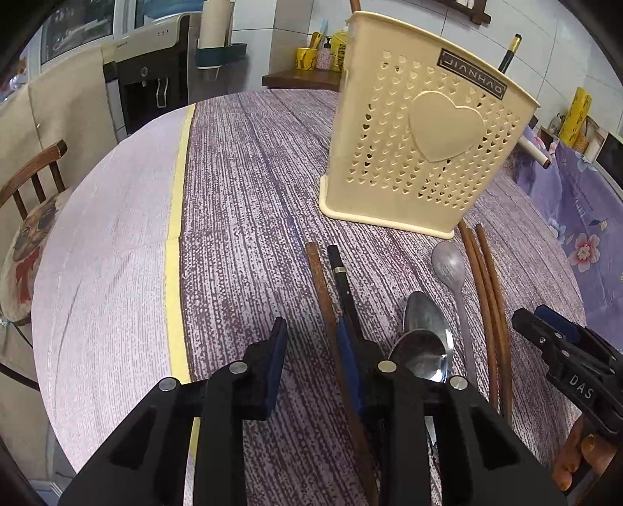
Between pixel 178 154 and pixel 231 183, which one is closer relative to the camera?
pixel 231 183

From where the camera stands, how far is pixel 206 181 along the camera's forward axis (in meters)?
0.198

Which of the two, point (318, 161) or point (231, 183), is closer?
point (231, 183)

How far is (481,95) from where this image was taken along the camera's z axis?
0.301ft

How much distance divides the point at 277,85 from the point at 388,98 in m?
0.707

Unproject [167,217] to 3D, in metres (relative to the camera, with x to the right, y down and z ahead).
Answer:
(-0.117, -0.036, 0.165)

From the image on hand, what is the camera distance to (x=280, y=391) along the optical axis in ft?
0.353

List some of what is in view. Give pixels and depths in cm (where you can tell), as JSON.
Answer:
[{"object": "wooden chair", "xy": [35, 187]}, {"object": "black chopstick", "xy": [341, 276], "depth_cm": 15.2}, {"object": "cream perforated utensil holder", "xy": [421, 152], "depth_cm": 13.5}, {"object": "yellow band", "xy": [177, 210]}, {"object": "grey spoon", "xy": [450, 265], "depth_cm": 16.2}, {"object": "brown chopstick", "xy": [321, 280], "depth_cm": 14.9}]

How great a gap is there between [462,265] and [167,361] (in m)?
0.215

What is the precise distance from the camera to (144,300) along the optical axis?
12.2cm

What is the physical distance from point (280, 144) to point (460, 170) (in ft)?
0.655

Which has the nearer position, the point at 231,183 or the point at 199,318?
the point at 199,318

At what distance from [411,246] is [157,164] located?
0.890ft

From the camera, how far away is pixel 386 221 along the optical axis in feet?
0.623

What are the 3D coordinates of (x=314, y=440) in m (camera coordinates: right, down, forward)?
(0.001, 0.088, 0.094)

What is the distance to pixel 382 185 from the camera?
16.4cm

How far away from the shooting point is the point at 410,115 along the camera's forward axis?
11.4cm

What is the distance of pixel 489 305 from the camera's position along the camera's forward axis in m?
0.158
